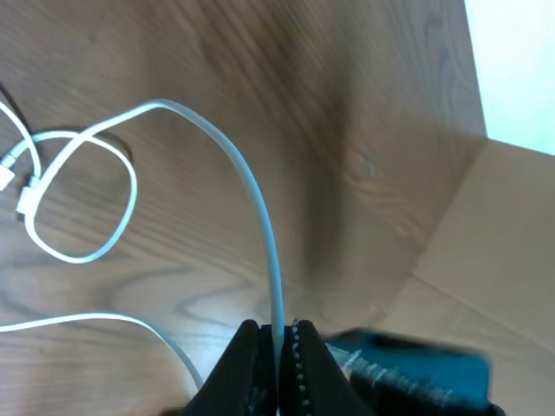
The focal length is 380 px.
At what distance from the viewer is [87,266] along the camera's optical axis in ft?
1.021

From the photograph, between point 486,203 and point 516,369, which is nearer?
point 516,369

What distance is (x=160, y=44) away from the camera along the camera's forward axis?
27.7 centimetres

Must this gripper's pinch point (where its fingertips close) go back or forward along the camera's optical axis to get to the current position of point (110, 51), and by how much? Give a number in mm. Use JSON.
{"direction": "forward", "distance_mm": 161}

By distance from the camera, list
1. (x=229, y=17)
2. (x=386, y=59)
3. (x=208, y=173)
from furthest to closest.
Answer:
(x=386, y=59) → (x=208, y=173) → (x=229, y=17)

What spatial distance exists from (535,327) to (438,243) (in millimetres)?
272

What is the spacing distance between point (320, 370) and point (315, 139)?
1.334 feet

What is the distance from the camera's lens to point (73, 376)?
13.61 inches

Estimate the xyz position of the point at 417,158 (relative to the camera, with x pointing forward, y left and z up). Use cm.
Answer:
(70.1, -26.2, 9.2)

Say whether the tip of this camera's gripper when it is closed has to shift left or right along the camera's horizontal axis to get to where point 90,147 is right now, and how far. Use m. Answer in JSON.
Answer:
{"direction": "left", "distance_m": 0.135}

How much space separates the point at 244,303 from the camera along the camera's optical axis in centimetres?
49.6

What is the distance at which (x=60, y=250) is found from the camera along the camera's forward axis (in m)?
0.289

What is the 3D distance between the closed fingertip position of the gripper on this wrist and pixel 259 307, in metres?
0.446

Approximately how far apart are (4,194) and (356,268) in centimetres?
58.1

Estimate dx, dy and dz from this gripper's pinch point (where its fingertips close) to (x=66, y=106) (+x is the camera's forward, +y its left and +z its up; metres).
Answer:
(0.156, 0.141, 0.102)

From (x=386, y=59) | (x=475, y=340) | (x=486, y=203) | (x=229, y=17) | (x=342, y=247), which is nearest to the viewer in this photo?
(x=229, y=17)

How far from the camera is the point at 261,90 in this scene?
0.365 meters

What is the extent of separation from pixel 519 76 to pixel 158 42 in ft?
2.231

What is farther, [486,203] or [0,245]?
[486,203]

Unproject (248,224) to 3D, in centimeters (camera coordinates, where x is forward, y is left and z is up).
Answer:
(43.4, 3.4, -1.9)

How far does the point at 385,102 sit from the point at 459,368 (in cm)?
45.7

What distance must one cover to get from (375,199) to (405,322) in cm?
45.3

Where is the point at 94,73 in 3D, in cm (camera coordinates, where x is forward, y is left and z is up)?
(25.4, 12.5, 9.1)

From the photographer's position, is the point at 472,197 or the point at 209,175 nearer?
the point at 209,175

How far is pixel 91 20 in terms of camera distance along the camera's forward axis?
240 millimetres

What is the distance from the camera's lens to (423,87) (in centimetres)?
60.3

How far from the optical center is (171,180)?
33.5cm
